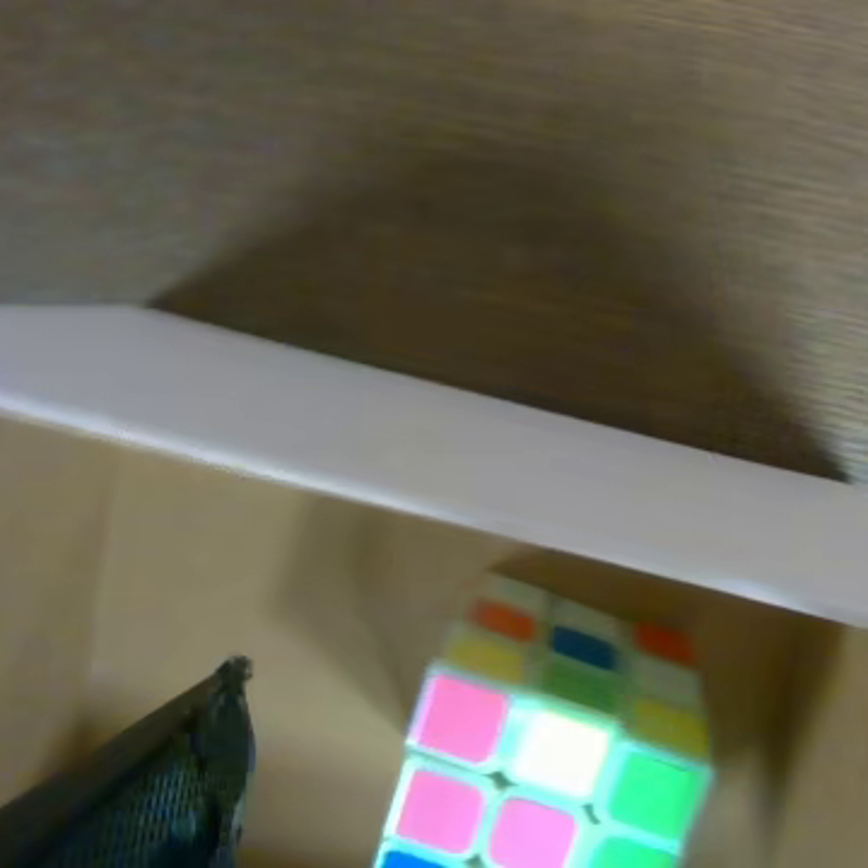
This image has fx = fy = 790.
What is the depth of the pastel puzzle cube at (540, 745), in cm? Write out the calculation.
True size ≈ 5.6 cm
Endpoints: (416, 716), (709, 785)
Size in pixels = √((709 - 416)² + (785 - 716)²) = 301 px
Depth = focal length · true size / size in pixels = 790 · 5.6 / 301 = 14.7 cm
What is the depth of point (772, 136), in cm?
18.1
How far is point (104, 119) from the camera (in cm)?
19.2
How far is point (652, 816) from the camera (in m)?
0.146
